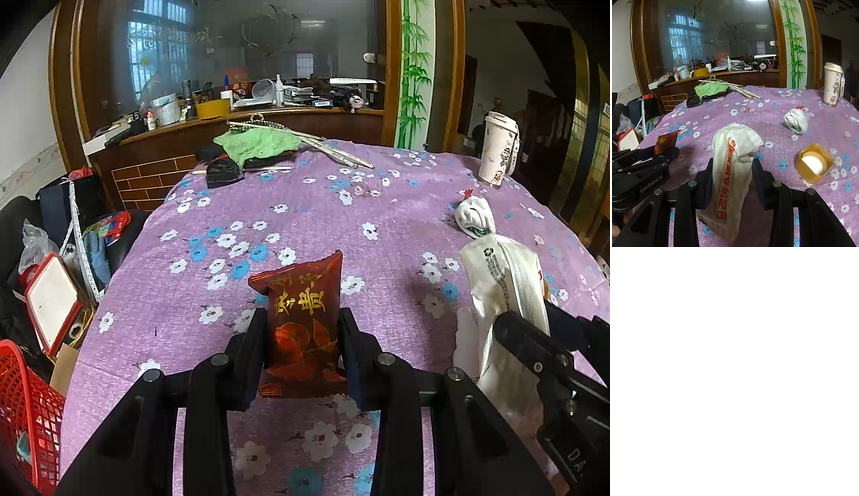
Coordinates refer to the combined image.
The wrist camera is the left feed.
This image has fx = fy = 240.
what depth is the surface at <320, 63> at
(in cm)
62.0
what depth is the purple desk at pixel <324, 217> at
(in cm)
29.4
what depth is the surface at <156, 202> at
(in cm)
78.6
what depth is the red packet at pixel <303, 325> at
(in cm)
9.7
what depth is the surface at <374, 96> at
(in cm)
60.9
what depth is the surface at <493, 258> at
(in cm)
10.0
